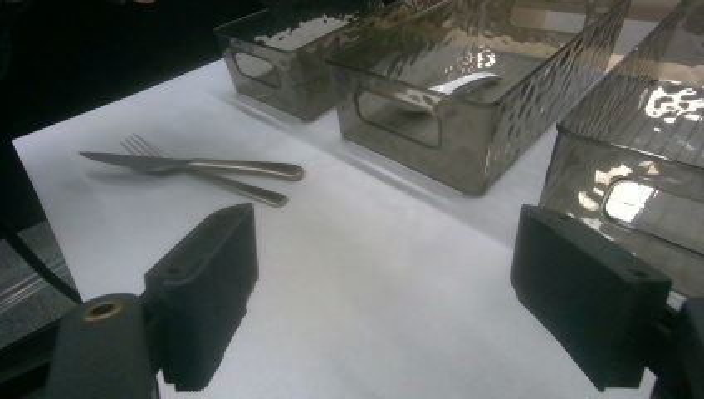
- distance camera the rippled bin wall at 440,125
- Estimated at 9.8 in.
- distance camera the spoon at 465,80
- Estimated at 14.6 in.
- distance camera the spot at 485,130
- Estimated at 9.0 in.
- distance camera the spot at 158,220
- Estimated at 11.6 in.
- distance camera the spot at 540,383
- Estimated at 6.7 in.
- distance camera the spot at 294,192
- Estimated at 11.8 in.
